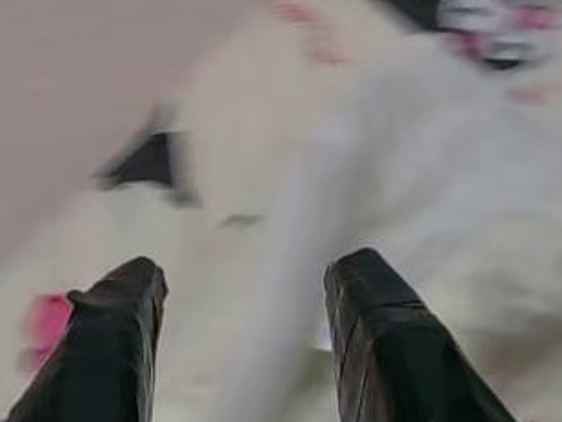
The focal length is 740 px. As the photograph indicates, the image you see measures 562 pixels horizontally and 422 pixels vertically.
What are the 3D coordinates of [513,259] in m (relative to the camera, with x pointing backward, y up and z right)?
(-0.343, -0.021, 0.100)

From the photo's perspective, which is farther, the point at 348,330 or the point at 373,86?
the point at 373,86

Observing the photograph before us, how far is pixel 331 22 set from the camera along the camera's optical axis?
0.73 metres

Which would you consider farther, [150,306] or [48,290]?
[48,290]

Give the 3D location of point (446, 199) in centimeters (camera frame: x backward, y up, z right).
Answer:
(-49.8, 0.8, 10.4)

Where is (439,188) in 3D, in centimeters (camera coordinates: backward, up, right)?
(-50.8, 1.5, 10.2)

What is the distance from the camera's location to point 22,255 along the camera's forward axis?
47.6cm

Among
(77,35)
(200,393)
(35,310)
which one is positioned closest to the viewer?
(200,393)

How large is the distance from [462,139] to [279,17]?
281mm

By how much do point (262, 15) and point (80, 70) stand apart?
0.657 ft

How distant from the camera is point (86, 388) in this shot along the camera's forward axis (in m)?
0.07

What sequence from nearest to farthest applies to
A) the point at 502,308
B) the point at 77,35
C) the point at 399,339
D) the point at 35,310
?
the point at 399,339, the point at 502,308, the point at 35,310, the point at 77,35

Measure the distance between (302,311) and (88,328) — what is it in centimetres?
24.1

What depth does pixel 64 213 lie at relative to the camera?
1.681 ft

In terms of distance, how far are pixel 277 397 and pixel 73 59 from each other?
1.946 feet

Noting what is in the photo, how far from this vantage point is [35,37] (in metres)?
0.82

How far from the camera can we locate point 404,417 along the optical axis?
7.4cm

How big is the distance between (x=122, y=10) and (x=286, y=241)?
61.0 cm

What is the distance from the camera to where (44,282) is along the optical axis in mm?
451

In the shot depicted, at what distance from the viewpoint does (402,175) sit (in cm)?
49.6

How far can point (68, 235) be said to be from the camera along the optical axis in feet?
1.60

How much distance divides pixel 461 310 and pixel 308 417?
0.08 meters
